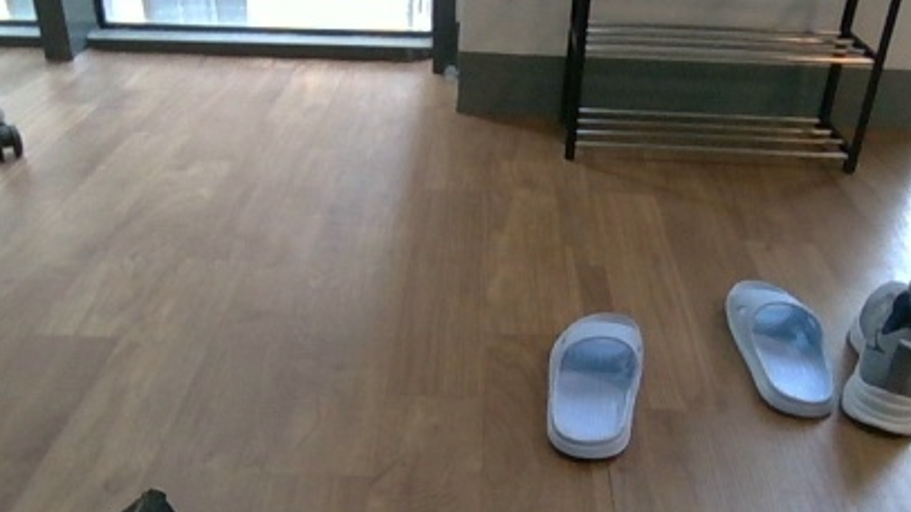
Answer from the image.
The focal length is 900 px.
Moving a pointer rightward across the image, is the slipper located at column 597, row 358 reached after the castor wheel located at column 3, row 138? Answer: yes
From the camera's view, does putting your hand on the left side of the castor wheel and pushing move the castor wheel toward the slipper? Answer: yes
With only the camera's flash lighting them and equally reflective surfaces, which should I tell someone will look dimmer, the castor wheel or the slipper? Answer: the castor wheel
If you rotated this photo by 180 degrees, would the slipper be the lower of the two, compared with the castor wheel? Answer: no
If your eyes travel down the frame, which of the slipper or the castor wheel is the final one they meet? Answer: the slipper
